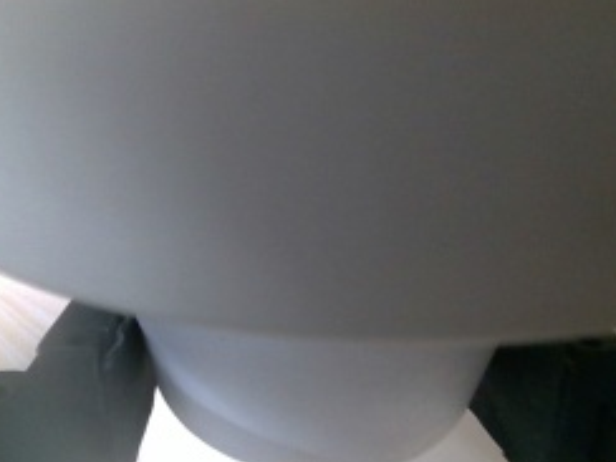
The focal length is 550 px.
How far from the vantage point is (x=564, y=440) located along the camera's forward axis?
0.07 meters

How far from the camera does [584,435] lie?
0.242 ft

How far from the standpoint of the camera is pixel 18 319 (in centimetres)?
27.4

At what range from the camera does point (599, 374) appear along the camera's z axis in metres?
0.07

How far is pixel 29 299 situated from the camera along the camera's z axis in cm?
28.8

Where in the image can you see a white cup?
(316, 397)

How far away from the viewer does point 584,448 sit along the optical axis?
7.4cm

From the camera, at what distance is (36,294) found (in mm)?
293
